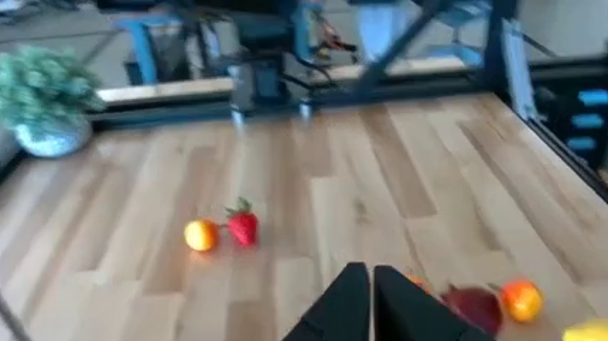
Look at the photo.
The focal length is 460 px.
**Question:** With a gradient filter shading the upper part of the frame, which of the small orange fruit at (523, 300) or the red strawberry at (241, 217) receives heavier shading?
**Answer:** the red strawberry

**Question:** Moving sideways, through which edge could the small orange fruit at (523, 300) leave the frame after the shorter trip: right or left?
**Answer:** right

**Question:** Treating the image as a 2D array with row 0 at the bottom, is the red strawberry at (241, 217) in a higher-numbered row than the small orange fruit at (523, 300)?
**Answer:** yes

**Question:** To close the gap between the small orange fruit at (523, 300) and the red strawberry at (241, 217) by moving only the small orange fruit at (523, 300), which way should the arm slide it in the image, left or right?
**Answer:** left

